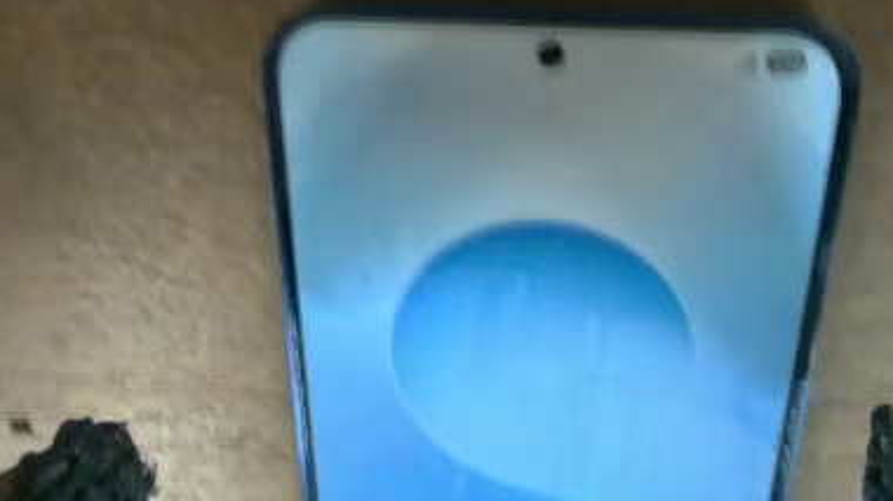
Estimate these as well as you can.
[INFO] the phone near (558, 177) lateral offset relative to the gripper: right by 7 millimetres
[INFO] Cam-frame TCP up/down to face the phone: up
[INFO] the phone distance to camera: 103 millimetres
